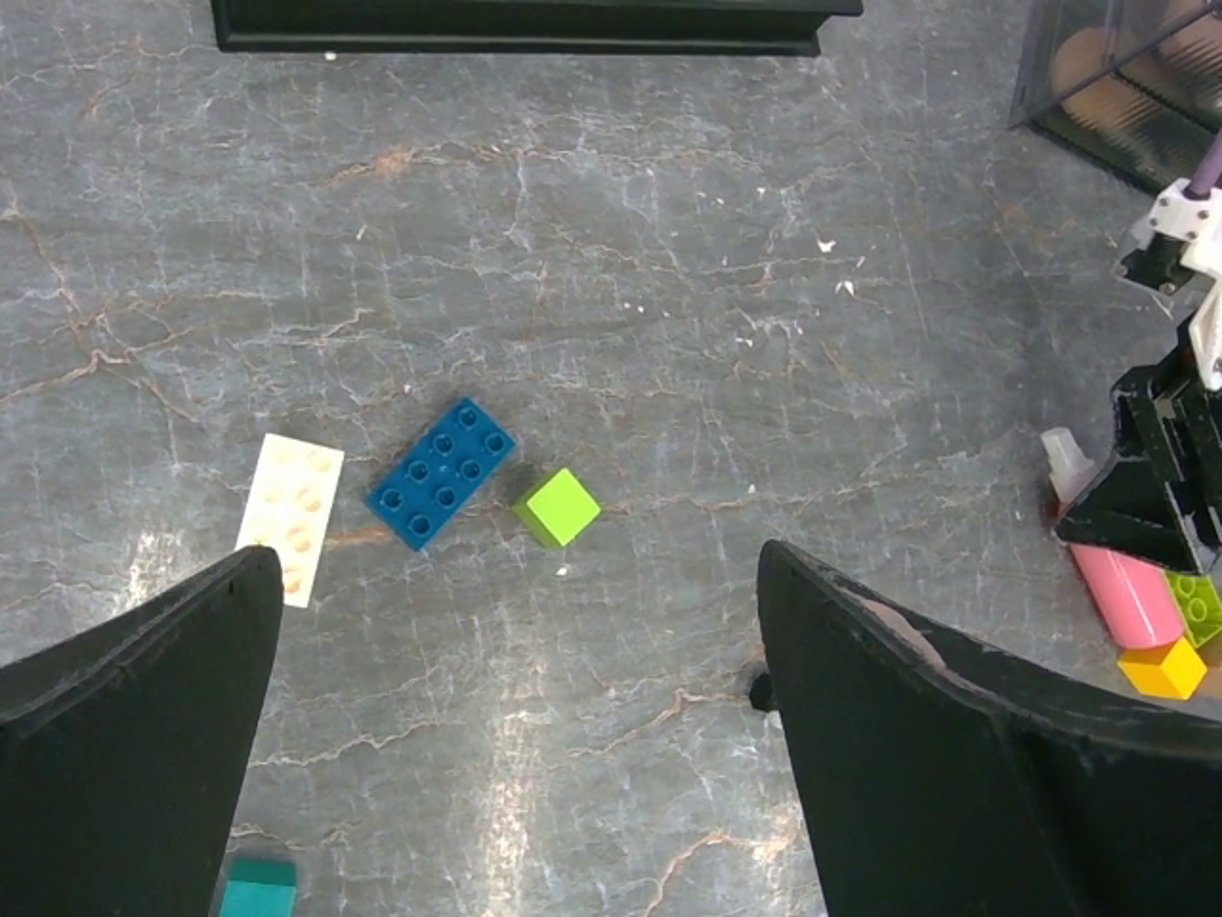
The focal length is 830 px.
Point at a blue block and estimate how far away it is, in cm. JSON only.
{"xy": [438, 476], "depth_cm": 35.2}
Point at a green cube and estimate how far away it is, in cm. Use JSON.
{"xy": [556, 507], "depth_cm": 34.9}
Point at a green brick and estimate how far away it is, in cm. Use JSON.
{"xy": [1196, 597], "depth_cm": 45.5}
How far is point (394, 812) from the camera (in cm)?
33.7
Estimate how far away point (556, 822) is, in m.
0.356
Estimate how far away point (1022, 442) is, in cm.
46.1
